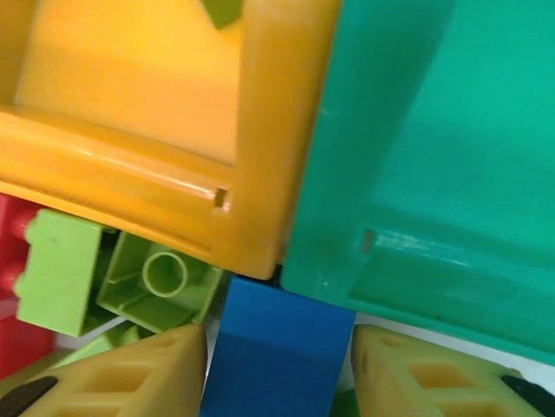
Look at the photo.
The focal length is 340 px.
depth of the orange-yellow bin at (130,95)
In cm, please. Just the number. 11.6
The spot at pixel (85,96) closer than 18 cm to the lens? yes
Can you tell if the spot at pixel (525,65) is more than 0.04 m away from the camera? yes
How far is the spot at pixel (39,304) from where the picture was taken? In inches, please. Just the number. 3.6
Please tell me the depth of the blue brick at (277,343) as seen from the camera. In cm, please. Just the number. 8.3
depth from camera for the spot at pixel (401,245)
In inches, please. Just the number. 2.5
